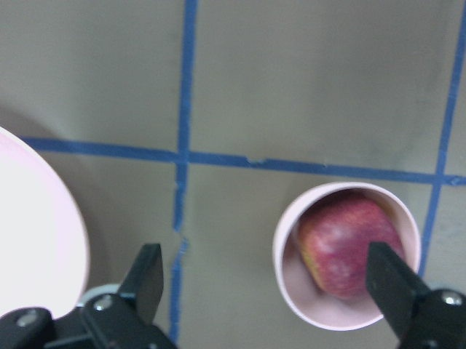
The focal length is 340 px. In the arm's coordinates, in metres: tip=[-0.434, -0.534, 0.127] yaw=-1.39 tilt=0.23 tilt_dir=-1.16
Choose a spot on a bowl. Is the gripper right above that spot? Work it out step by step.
Bowl: pixel (325, 312)
Going straight down, the gripper lands at: (220, 194)
Offset right in the image ≈ 0.077 m
Offset up in the image ≈ -0.091 m
Image right, in the arm's axes = (cos(yaw), sin(yaw)) = (cos(-1.39), sin(-1.39)) = (0.180, -0.984)
Image up, in the arm's axes = (-sin(yaw), cos(yaw)) = (0.984, 0.180)
Move = offset right × image right + offset up × image up = 0.077 × (0.180, -0.984) + (-0.091) × (0.984, 0.180) = (-0.076, -0.092) m
Target = tip + move = (-0.434, -0.534) + (-0.076, -0.092) = (-0.510, -0.626) m
Distance to move = √((-0.076)² + (-0.092)²) = 0.119 m
Lined up (within 0.02 m)? 0.119 ≥ 0.02, so no
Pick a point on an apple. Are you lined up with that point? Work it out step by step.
Apple: pixel (337, 229)
Going straight down, the gripper lands at: (220, 194)
Offset right in the image ≈ 0.077 m
Offset up in the image ≈ -0.017 m
Image right, in the arm's axes = (cos(yaw), sin(yaw)) = (cos(-1.39), sin(-1.39)) = (0.180, -0.984)
Image up, in the arm's axes = (-sin(yaw), cos(yaw)) = (0.984, 0.180)
Move = offset right × image right + offset up × image up = 0.077 × (0.180, -0.984) + (-0.017) × (0.984, 0.180) = (-0.003, -0.079) m
Target = tip + move = (-0.434, -0.534) + (-0.003, -0.079) = (-0.437, -0.613) m
Distance to move = √((-0.003)² + (-0.079)²) = 0.079 m
Lined up (within 0.02 m)? 0.079 ≥ 0.02, so no
